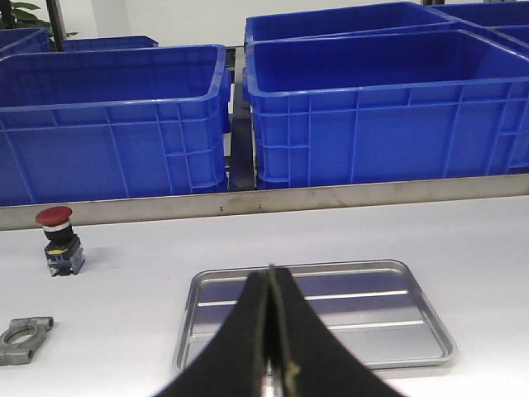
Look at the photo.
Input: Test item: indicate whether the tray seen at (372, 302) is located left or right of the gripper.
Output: right
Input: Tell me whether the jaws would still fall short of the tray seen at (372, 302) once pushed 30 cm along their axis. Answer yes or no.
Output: No
